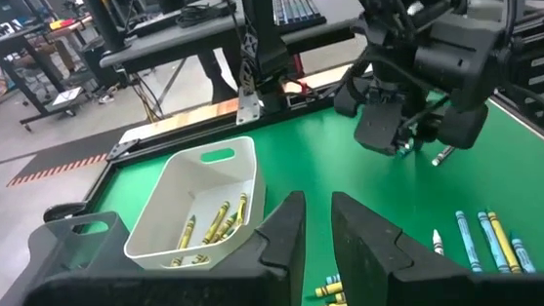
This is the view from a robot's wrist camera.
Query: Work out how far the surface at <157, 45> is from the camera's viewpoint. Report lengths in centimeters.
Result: around 90.2 centimeters
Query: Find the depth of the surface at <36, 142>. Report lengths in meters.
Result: around 3.385 meters
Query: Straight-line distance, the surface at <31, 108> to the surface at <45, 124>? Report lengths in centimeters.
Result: around 92.4 centimeters
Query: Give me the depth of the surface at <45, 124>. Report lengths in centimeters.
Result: around 377.9 centimeters
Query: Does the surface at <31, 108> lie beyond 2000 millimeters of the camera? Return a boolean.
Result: true
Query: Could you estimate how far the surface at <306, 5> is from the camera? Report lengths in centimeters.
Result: around 98.9 centimeters
